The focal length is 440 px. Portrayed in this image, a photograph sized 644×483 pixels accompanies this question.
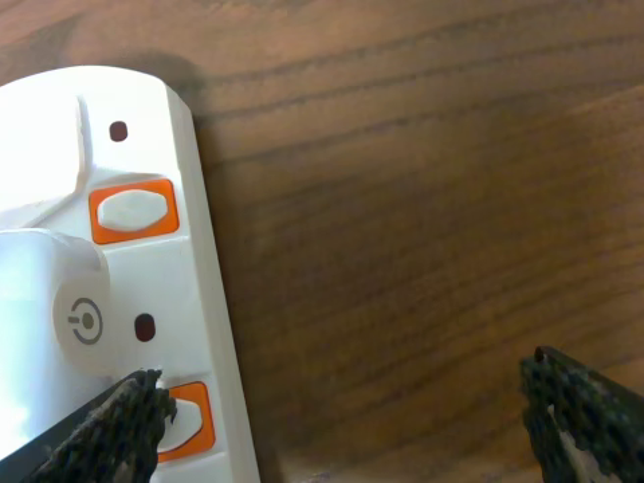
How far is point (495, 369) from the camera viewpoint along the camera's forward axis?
114mm

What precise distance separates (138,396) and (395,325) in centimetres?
6.6

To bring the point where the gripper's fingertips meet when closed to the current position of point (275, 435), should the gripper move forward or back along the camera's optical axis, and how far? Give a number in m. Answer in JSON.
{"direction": "forward", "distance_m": 0.025}

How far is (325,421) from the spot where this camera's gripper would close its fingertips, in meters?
0.028

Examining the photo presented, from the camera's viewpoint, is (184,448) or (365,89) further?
(365,89)

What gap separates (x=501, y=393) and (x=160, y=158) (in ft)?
0.364

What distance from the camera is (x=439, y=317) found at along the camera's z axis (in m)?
0.119

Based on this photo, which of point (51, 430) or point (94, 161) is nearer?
point (51, 430)

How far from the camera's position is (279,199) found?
13.5 centimetres

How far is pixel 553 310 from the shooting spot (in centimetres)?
11.5

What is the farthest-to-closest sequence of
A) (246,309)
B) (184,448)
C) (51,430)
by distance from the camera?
(246,309) → (184,448) → (51,430)

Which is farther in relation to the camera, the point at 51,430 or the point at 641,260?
the point at 641,260

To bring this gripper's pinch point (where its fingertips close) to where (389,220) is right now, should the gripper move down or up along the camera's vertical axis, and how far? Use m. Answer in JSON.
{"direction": "up", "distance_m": 0.040}

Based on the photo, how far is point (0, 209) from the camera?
0.380 ft

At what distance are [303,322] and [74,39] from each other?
0.449 ft

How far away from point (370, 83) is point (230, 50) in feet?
0.167

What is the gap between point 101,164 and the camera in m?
0.117

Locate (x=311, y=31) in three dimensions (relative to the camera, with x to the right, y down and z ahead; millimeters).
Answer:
(-3, -71, 146)

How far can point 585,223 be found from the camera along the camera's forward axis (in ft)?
0.388

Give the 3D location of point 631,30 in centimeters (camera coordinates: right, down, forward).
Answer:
(9.3, -6.3, 12.8)

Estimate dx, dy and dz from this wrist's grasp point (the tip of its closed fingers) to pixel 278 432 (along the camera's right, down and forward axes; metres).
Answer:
(-0.013, 0.018, 0.025)

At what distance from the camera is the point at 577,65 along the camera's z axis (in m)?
0.128

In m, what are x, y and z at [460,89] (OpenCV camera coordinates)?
(0.043, -0.047, 0.133)

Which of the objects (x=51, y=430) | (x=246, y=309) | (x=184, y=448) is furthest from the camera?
(x=246, y=309)

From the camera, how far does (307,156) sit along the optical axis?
0.137m

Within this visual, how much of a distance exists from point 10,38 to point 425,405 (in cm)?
19.9
